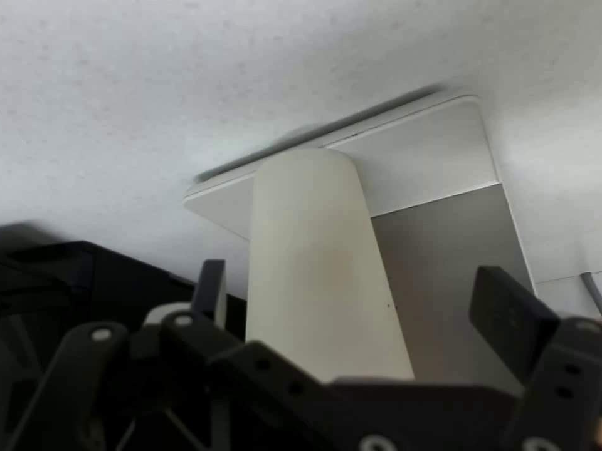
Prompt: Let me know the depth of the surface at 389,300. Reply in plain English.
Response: I'd estimate 8.8 in.

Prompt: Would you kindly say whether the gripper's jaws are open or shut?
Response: The gripper's jaws are open.

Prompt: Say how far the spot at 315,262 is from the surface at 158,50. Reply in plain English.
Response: Estimated: 4.7 in.

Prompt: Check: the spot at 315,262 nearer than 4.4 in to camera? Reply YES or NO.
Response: NO

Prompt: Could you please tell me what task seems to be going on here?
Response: Grasping a pale, rounded object

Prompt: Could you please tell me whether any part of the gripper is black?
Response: Yes, parts of the gripper are black.

